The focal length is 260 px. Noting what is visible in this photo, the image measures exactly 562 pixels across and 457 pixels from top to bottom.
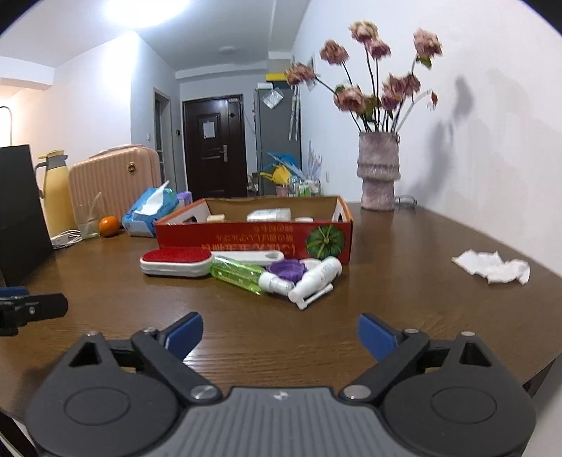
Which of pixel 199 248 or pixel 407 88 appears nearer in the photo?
pixel 199 248

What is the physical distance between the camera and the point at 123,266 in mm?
429

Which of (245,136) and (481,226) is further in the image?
(245,136)

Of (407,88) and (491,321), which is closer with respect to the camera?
(491,321)

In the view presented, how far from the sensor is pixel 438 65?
0.544 meters

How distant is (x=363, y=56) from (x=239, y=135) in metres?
3.918

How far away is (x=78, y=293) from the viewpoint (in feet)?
1.079

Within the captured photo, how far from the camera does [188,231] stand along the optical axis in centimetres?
40.4

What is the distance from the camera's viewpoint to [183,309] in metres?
0.298

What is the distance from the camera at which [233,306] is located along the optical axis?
0.303 metres

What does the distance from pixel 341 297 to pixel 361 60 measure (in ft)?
4.515

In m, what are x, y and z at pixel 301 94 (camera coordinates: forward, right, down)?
(2.660, 0.231, -1.870)

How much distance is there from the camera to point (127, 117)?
2270mm

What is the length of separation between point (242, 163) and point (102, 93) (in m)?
3.005

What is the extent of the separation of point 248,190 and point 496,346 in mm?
4843

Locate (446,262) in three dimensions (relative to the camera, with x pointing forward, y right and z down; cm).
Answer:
(38.6, 28.3, 1.4)

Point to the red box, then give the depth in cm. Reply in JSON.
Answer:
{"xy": [253, 234], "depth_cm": 39.7}

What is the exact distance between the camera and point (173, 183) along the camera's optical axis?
13.333 ft
